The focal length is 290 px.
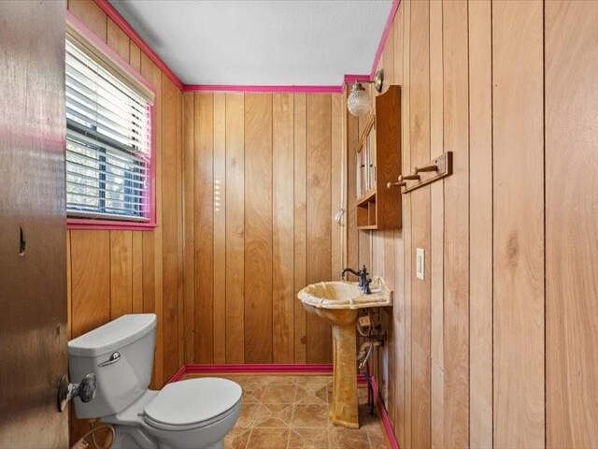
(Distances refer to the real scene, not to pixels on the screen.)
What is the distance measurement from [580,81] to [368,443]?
1.90 m

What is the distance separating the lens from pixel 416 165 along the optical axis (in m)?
1.24

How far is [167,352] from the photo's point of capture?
219cm

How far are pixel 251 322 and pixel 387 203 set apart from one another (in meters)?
1.58

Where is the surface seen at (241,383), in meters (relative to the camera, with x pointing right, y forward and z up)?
(-0.45, 2.31, -1.26)

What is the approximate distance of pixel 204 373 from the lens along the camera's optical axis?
95.5 inches

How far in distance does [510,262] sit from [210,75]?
2.36 meters

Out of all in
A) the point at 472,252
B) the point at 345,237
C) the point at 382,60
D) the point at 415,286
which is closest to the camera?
the point at 472,252

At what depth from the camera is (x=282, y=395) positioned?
7.06 ft

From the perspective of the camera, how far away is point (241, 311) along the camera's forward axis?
244 cm

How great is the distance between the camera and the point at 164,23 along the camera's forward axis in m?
1.72

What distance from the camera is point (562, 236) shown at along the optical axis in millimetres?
506

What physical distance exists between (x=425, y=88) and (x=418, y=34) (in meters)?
0.28

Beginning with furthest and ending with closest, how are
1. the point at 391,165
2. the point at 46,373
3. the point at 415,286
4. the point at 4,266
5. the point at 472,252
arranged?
the point at 391,165 > the point at 415,286 > the point at 472,252 > the point at 46,373 > the point at 4,266

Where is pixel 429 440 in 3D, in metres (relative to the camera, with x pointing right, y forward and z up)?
(0.48, 1.07, -0.79)

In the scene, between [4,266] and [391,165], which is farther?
[391,165]

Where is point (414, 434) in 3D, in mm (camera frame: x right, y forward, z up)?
(491, 1247, -893)

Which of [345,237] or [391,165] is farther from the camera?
[345,237]

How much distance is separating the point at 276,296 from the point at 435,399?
1.57m

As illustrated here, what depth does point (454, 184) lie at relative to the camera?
89 centimetres

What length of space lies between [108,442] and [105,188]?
4.17 ft

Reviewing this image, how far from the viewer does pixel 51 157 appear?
568 millimetres
